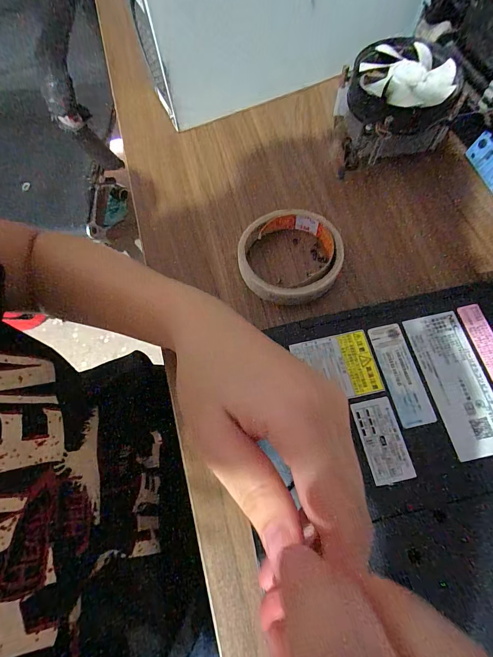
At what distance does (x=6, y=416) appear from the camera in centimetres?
18.2

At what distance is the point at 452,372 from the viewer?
220 millimetres

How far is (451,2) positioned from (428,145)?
115 millimetres

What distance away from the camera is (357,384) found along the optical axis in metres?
0.219

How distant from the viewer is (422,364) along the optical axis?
223mm

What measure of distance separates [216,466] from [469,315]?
0.705 ft

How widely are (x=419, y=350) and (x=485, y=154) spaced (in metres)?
0.231

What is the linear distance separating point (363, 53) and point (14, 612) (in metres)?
0.481

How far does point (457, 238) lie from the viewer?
1.009 ft

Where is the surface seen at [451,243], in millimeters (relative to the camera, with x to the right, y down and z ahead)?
(195, -81, 306)

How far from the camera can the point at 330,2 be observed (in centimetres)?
31.8

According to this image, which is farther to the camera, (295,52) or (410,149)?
(295,52)

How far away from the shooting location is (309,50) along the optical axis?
38.4 cm

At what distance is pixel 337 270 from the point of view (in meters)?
0.266

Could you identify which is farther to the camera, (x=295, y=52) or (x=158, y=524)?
(x=295, y=52)

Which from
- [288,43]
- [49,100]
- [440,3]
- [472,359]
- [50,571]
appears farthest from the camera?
[49,100]

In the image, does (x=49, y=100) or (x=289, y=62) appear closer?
(x=289, y=62)

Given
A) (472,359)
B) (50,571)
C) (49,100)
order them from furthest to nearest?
(49,100)
(472,359)
(50,571)

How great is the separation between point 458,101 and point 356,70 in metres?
0.094

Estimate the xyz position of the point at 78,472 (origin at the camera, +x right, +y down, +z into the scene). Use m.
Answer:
(-0.112, 0.095, 0.213)

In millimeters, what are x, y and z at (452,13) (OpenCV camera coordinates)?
(185, -284, 290)

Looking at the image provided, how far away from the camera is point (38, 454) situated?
19.0 cm
